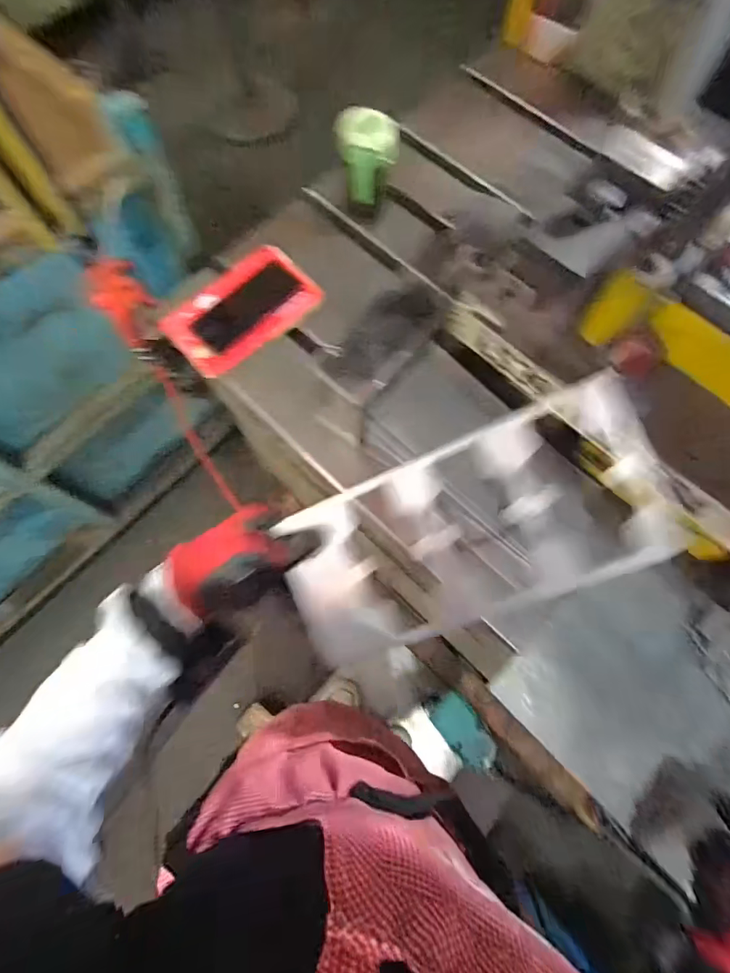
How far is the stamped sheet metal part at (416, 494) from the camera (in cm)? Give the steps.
Opposite edges: (300, 614), (657, 457)
Physical size ≈ 27.3 cm
Size in the image = √((657 - 300)² + (614 - 457)²) = 390 px
Focal length ≈ 480 px
Depth = focal length · physical size / size in the image = 480 · 27.3 / 390 = 33.6 cm
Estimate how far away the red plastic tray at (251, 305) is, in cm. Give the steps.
Opposite edges: (181, 354), (300, 269)
Physical size ≈ 20.4 cm
Size in the image = √((300 - 181)² + (354 - 269)²) = 146 px
Depth = focal length · physical size / size in the image = 480 · 20.4 / 146 = 67.1 cm
